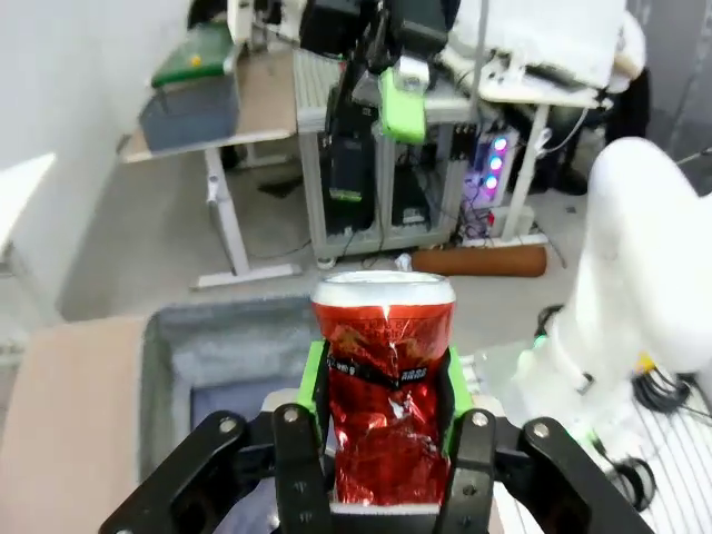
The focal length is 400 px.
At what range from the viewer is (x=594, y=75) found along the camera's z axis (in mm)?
1125

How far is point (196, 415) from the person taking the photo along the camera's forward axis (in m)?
0.405

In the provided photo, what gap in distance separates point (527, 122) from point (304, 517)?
1628mm

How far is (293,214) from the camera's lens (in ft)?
6.029

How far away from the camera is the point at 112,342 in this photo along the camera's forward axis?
45.5cm

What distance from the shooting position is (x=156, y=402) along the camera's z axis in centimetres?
35.9

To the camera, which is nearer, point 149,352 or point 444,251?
point 149,352

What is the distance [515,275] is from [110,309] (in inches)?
66.60

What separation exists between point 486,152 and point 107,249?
1.828 m

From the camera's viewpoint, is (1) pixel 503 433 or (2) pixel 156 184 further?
(2) pixel 156 184

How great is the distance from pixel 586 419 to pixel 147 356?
0.509 metres

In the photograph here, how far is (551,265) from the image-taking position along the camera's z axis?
1.612 metres

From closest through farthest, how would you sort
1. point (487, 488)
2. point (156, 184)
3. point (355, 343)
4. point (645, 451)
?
point (487, 488) < point (355, 343) < point (645, 451) < point (156, 184)

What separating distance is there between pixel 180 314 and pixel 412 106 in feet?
0.932

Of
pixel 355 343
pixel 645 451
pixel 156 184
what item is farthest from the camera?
pixel 156 184

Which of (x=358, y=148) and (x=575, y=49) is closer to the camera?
(x=358, y=148)

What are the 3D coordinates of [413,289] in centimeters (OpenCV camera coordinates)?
(2.0, 0.6, 13.7)

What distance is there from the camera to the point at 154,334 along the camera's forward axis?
1.173 ft

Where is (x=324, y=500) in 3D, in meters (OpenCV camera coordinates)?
(-0.007, 0.051, 0.080)

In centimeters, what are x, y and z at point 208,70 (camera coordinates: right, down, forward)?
(-43.2, -59.6, 103.0)

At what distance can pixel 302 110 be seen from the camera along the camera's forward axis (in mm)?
1136

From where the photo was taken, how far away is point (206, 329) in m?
0.374

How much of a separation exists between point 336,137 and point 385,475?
22.0 centimetres
